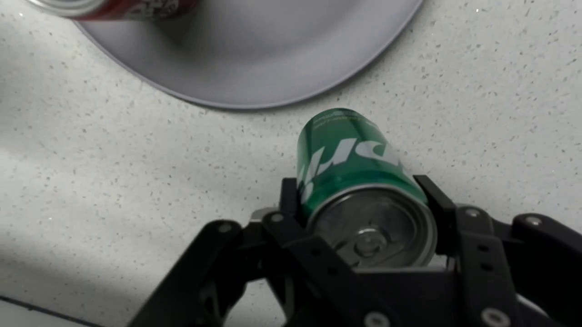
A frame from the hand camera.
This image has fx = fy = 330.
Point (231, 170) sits 27.6cm from the camera.
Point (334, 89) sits 25.1cm from the camera.
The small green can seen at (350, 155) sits 14.9cm from the camera.
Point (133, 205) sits 28.9cm from the camera.
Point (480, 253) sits 9.5cm from the camera.
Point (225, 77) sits 24.5cm from the camera.
